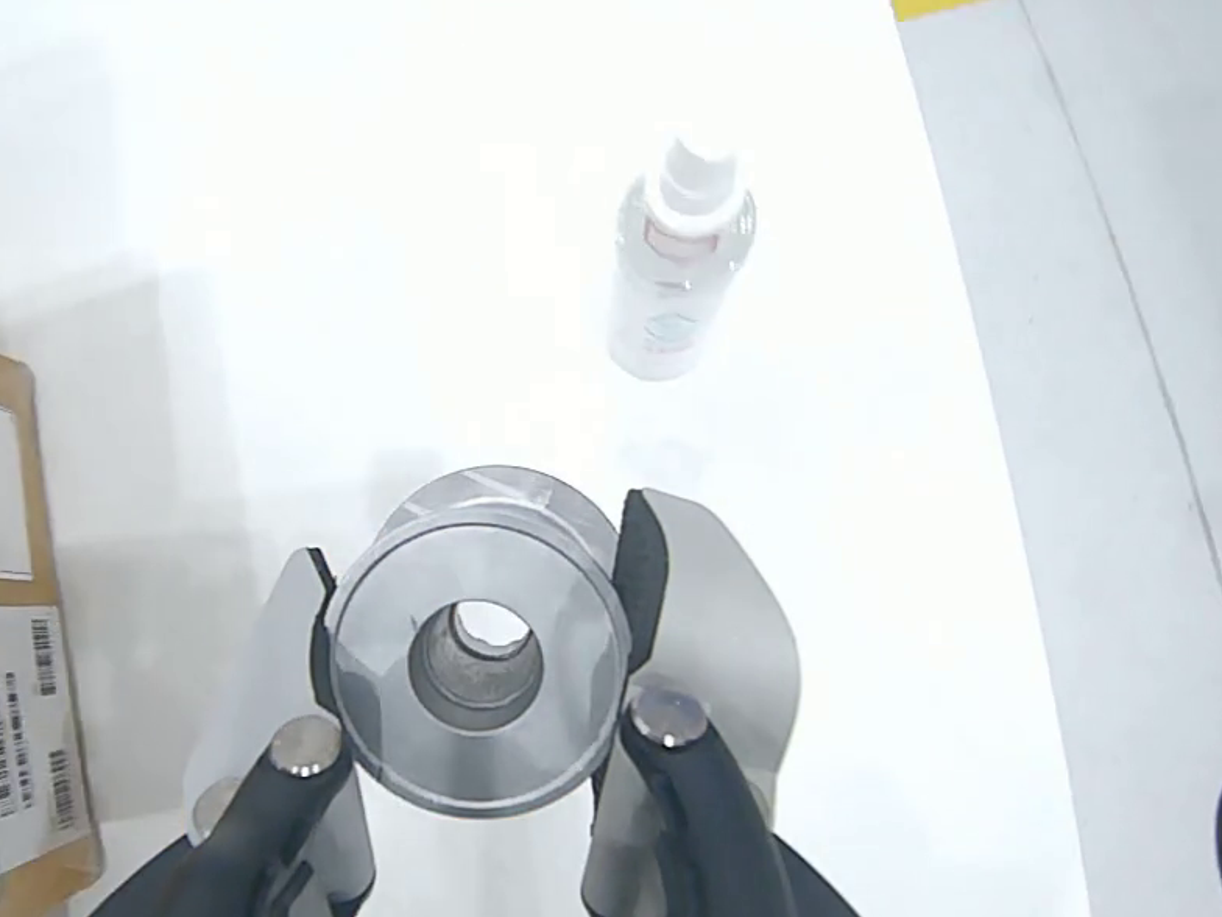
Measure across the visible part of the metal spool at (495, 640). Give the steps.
Real size ~ 4.1 cm
Edges: (331, 653), (628, 631)
Size in pixels = sqrt((628 - 331)**2 + (653 - 631)**2) = 298 px
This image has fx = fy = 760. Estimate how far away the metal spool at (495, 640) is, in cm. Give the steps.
Distance = focal length * real size / size in pixels = 760 * 4.1 / 298 = 10.5 cm
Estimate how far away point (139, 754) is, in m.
0.320
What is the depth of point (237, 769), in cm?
9.0
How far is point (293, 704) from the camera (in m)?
0.096
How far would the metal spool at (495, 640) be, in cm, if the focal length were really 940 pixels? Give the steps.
Distance = focal length * real size / size in pixels = 940 * 4.1 / 298 = 12.9 cm
